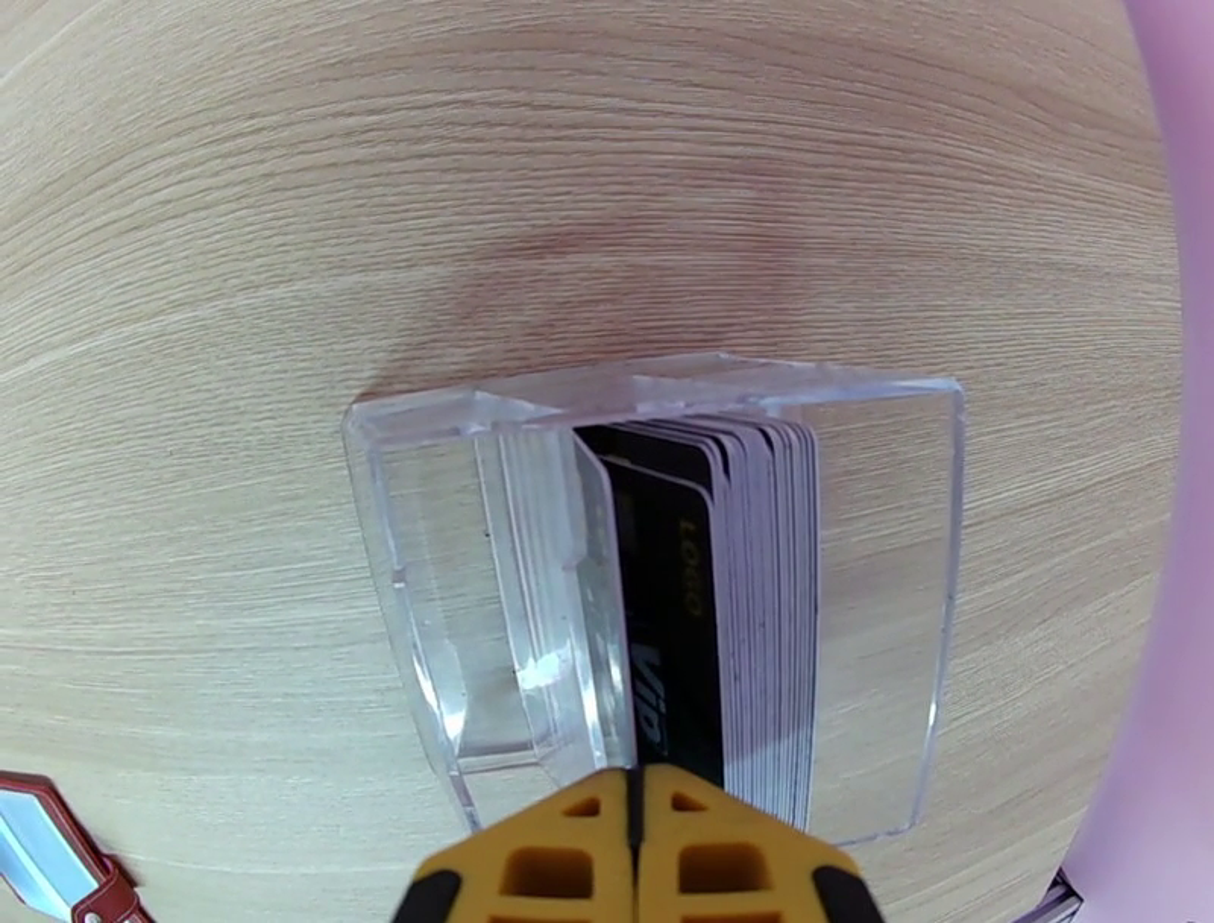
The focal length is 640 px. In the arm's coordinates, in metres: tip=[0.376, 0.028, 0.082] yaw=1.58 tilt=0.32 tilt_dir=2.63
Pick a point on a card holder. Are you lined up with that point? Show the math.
Card holder: at (490, 530)
Where the gripper would land: (588, 610)
Offset right in the picture ≈ -0.024 m
Offset up in the picture ≈ 0.022 m
Picture right, in the arm's axes = (cos(yaw), sin(yaw)) = (cos(1.58), sin(1.58)) = (-0.009, 1.000)
Picture up, in the arm's axes = (-sin(yaw), cos(yaw)) = (-1.000, -0.009)
Move = offset right · picture right + offset up · picture up = -0.024 · (-0.009, 1.000) + 0.022 · (-1.000, -0.009) = (-0.022, -0.024) m
New position = tip + move = (0.376, 0.028) + (-0.022, -0.024) = (0.354, 0.004) m
Distance to move = √((-0.022)² + (-0.024)²) = 0.033 m
Lined up (within 0.02 m)? 0.033 ≥ 0.02, so no
